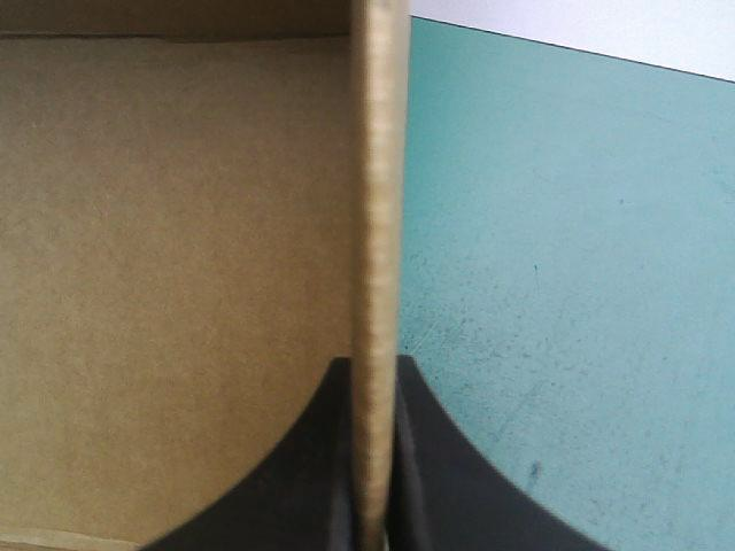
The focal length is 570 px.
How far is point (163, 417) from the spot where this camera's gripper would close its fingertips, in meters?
0.093

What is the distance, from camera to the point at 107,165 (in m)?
0.172

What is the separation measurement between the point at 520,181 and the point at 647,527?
0.857 feet

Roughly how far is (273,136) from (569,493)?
328mm

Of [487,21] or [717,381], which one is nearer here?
[717,381]

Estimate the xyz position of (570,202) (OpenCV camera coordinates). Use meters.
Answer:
(0.164, -0.037, 0.458)

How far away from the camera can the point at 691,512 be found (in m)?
0.363

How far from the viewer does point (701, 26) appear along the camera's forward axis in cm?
50.2

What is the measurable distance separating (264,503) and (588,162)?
1.502 feet

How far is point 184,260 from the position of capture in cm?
17.4

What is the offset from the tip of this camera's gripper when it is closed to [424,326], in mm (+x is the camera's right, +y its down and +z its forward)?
(43, 28, 312)

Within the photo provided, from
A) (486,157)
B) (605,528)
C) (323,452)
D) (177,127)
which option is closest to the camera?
(323,452)

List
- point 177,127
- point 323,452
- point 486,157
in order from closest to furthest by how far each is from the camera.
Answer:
point 323,452 → point 177,127 → point 486,157

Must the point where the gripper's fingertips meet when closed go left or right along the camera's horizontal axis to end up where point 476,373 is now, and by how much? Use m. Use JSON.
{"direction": "right", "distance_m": 0.079}

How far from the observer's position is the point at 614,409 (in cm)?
39.3

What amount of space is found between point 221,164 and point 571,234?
346 millimetres

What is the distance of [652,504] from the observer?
0.367 m

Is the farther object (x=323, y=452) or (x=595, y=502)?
(x=595, y=502)

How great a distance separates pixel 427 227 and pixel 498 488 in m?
0.397

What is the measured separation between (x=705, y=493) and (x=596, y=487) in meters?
0.067

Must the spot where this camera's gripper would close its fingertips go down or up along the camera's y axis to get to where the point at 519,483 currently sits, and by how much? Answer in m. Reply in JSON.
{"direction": "down", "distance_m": 0.125}

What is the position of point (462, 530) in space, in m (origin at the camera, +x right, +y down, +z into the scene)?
(0.011, 0.031, 0.063)

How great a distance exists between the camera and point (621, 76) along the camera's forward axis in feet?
1.639

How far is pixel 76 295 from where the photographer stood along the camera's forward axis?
0.591 ft

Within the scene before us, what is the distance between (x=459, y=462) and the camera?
0.080 m

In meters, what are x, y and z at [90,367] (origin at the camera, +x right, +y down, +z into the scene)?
(-0.089, 0.038, 0.184)
